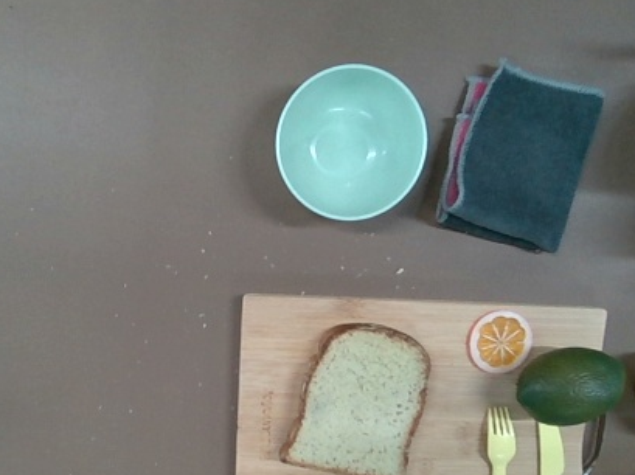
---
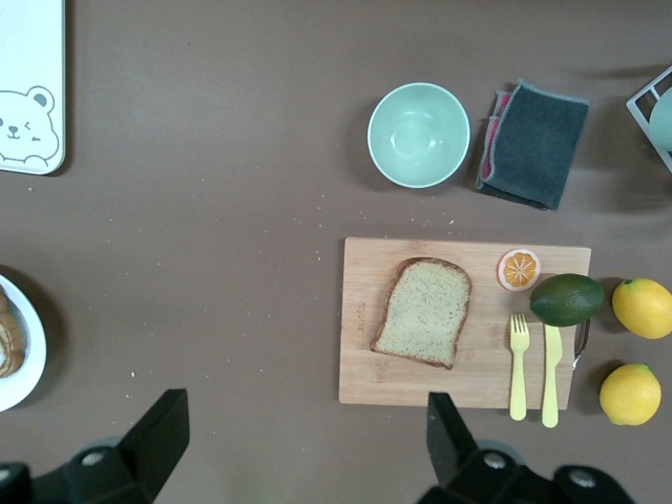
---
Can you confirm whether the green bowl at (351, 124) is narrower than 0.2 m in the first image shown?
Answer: yes
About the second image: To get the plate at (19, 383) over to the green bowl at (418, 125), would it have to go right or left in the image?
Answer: right
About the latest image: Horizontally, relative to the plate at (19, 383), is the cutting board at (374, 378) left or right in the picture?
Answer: right
